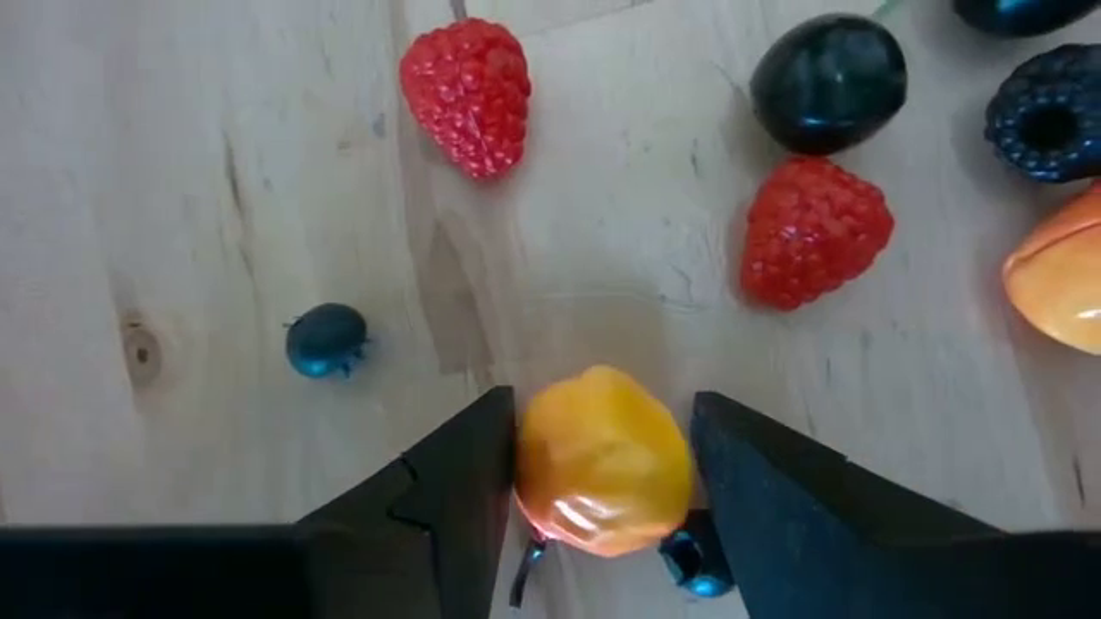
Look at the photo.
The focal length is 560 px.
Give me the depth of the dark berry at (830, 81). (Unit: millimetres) 90 millimetres
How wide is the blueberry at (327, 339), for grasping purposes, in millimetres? 15 millimetres
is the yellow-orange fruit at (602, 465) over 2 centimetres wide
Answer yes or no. yes
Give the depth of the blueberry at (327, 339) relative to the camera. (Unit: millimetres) 102 millimetres
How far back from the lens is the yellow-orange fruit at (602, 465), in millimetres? 89 millimetres
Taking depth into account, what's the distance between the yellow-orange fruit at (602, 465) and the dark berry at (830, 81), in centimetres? 7.2 centimetres
